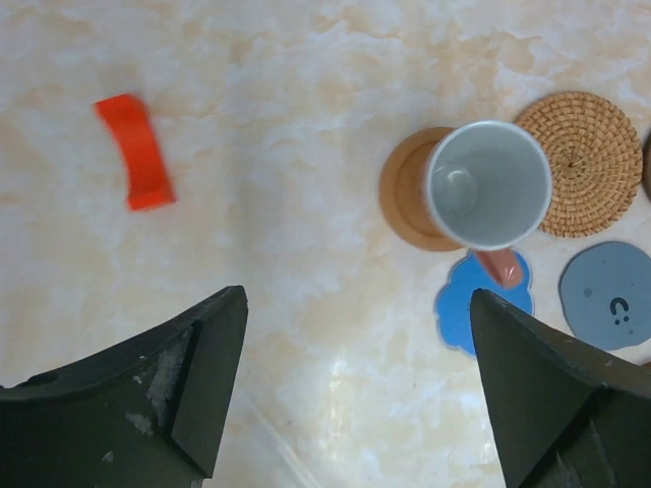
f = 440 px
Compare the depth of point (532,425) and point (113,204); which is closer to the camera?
That's point (532,425).
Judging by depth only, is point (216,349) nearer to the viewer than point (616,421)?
no
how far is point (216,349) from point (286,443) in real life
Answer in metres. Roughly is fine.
They're about 0.25 meters apart.
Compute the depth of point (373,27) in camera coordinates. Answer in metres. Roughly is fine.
Around 0.32 meters.
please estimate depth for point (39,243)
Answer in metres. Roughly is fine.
0.33 meters from the camera.
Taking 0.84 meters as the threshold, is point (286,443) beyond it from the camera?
no
